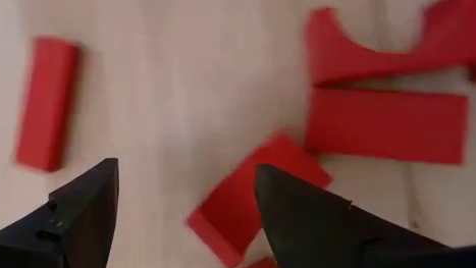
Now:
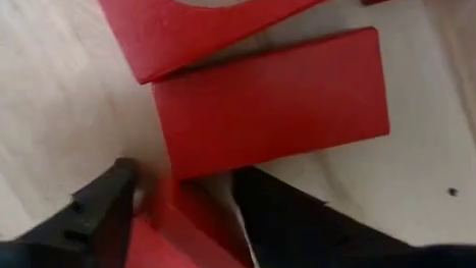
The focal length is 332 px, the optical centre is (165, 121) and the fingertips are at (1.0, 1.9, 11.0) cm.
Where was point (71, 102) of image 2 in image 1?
[259, 86]
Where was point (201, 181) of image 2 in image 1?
[319, 153]
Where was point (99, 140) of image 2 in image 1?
[265, 111]
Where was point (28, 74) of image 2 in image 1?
[243, 65]
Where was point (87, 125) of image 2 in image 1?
[262, 103]
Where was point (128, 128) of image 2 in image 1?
[284, 111]
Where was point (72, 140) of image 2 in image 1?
[251, 107]
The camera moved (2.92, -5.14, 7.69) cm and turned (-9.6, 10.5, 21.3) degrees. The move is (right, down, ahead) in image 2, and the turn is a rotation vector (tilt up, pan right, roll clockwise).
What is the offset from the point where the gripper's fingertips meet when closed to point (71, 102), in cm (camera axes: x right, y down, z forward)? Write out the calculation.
Match in image 1: (259, 86)
Lens distortion: small
Corrected for the turn = (259, 86) rotated by (9.6, -10.5, -21.3) degrees = (170, 10)
Shift in x = 170 - 71 = 99 px
Pixels from centre = 170 - 165 = 5 px
Depth = (focal length × move right - pixels from centre × move ahead) / shift = (332 × 2.92 - 5 × 7.69) / 99 = (969.44 - 38.45) / 99 = 930.99 / 99 = 9.4 cm
Right of the camera = (x - centre x) × depth / focal length = (71 - 165) × 9.4 / 332 = -2.7 cm
Down from the camera = (y - centre y) × depth / focal length = (102 - 121) × 9.4 / 332 = -0.5 cm
From the fingertips = (right, down, depth) - fingertips = (-2.7, -0.5, 9.4) - (1.0, 1.9, 11.0) = (-3.7, -2.4, -1.6) cm
Between the fingers? no
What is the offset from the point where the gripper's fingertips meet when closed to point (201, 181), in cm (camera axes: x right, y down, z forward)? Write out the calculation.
Match in image 1: (319, 153)
Lens distortion: small
Corrected for the turn = (319, 153) rotated by (9.6, -10.5, -21.3) degrees = (244, 54)
Shift in y = 54 - 181 = -127 px
Pixels from centre = 54 - 121 = -67 px
Depth = (focal length × move down - pixels from centre × move ahead) / shift = (332 × (-5.14) - (-67) × 7.69) / (-127) = (-1706.48 - (-515.23)) / (-127) = -1191.25 / (-127) = 9.4 cm
Right of the camera = (x - centre x) × depth / focal length = (201 - 165) × 9.4 / 332 = 1.0 cm
Down from the camera = (y - centre y) × depth / focal length = (181 - 121) × 9.4 / 332 = 1.7 cm
From the fingertips = (right, down, depth) - fingertips = (1.0, 1.7, 9.4) - (1.0, 1.9, 11.0) = (0.0, -0.2, -1.6) cm
Between the fingers? yes
